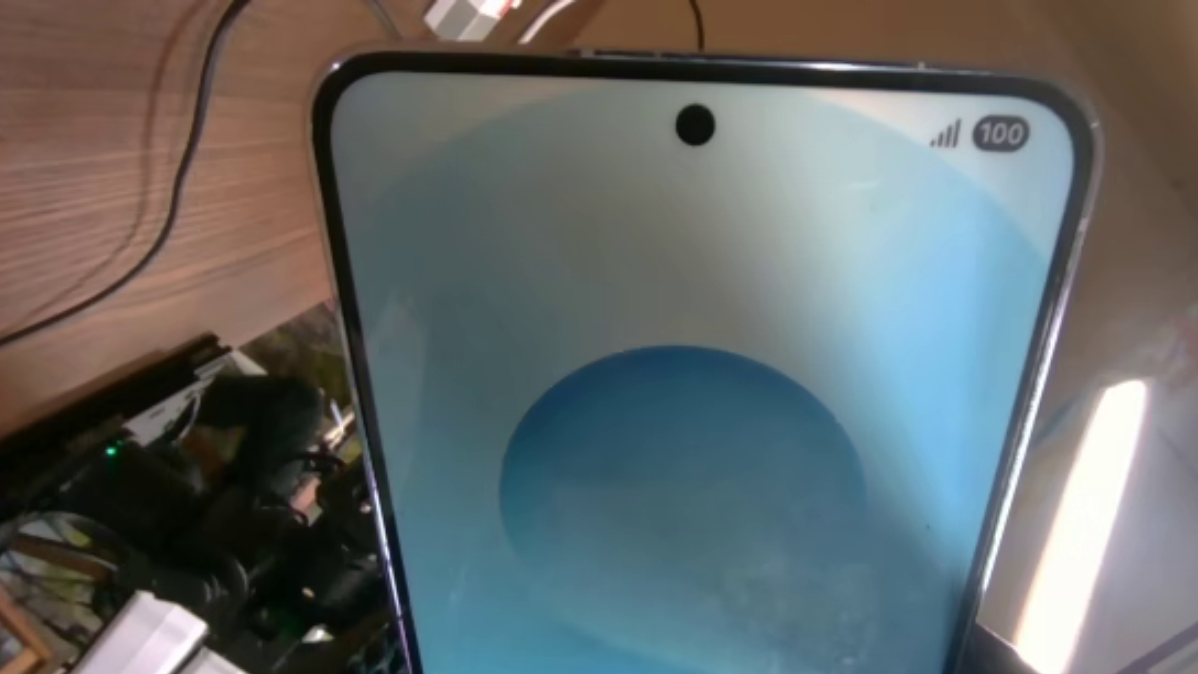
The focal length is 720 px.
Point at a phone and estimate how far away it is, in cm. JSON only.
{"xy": [701, 265], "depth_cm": 6.9}
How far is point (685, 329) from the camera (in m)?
0.072
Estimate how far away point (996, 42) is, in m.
0.805
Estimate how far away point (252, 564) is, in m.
0.464
